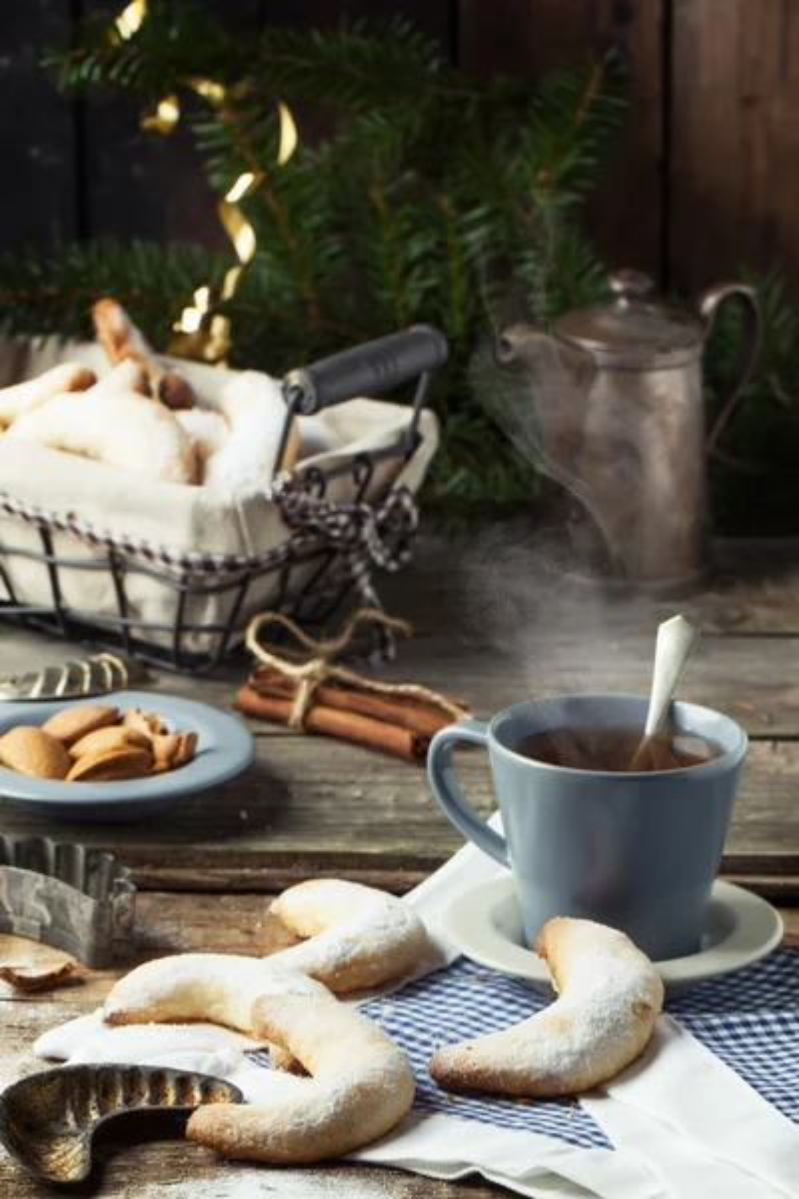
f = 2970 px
| longest side of the crescent cookie at x=568, y=1024 (mm) | 84 |
| Distance (the blue-gray ceramic mug at x=600, y=820, the crescent cookie at x=568, y=1024) (mm) | 95 |
| farther object (the white saucer | the metal teapot) | metal teapot |
| estimated width of the blue-gray ceramic mug (mm) | 119 |
| the metal teapot tip-to-tip length (mm) | 182 |
